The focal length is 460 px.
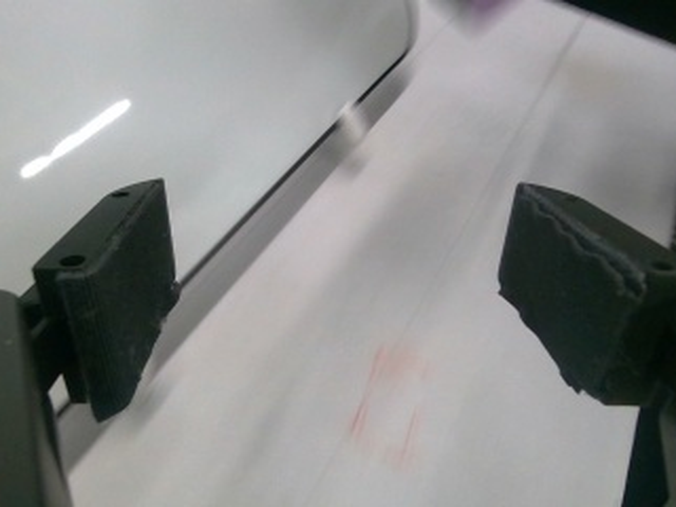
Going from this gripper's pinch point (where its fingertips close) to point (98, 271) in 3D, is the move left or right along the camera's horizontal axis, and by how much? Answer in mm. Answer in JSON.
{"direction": "left", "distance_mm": 36}

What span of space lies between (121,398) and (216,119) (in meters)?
0.139

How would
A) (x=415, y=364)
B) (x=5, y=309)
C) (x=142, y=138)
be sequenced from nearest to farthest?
(x=5, y=309) → (x=142, y=138) → (x=415, y=364)

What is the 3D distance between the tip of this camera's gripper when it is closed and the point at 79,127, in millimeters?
100

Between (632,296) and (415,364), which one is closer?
(632,296)

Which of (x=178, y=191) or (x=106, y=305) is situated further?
(x=178, y=191)

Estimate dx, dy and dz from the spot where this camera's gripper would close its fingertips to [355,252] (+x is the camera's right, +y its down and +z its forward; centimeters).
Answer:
(1.1, 0.4, 13.3)

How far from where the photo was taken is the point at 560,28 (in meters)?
0.423

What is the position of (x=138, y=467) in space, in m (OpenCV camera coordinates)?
(-0.075, 0.080, 0.167)

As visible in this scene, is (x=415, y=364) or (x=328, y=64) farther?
(x=328, y=64)

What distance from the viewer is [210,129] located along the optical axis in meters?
0.188

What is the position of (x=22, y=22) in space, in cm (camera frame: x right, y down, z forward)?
(-9.6, -7.0, 13.2)

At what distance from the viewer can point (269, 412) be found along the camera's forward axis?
0.187m

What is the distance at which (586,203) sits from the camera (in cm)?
9.8

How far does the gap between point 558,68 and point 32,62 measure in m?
0.380

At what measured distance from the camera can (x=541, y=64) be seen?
381 millimetres

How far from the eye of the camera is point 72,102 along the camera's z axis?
0.145m

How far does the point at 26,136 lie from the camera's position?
135 mm

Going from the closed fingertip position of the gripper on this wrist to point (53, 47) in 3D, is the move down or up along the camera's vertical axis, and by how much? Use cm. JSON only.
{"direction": "up", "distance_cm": 6.1}

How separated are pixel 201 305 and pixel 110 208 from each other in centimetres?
12.6

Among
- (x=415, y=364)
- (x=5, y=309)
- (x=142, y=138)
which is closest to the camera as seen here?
(x=5, y=309)

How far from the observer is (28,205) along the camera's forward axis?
0.136 meters

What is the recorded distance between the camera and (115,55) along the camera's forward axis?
155mm

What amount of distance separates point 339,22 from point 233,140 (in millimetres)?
103

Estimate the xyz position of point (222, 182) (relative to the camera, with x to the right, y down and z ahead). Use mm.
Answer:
(-50, -30, 194)

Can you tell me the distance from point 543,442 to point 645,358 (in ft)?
0.477

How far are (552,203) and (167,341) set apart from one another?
0.162m
